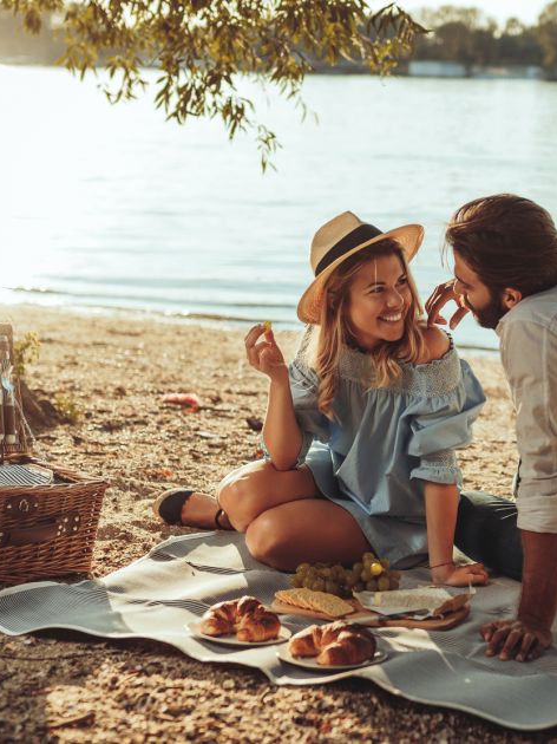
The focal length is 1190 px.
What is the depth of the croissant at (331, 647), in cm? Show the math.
Endpoints: (287, 644), (376, 644)
Actual size ~ 26.6 cm
Size in the image = 376 - 287 = 89 px
Depth = focal length * actual size / size in the image = 1190 * 26.6 / 89 = 355.7 cm
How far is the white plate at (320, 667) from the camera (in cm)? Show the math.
Endpoints: (275, 655), (386, 659)
Actual size ~ 32.7 cm
Size in the image = sqrt((386 - 275)**2 + (659 - 655)**2) = 111 px
Depth = focal length * actual size / size in the image = 1190 * 32.7 / 111 = 350.6 cm
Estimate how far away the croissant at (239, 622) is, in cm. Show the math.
Endpoints: (198, 623), (280, 623)
Actual size ~ 25.7 cm
Size in the image = 280 - 198 = 82 px
Depth = focal length * actual size / size in the image = 1190 * 25.7 / 82 = 373.0 cm
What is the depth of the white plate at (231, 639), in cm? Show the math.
Endpoints: (187, 632), (291, 637)
Actual size ~ 32.0 cm
Size in the image = sqrt((291 - 187)**2 + (637 - 632)**2) = 104 px
Depth = focal length * actual size / size in the image = 1190 * 32.0 / 104 = 366.2 cm
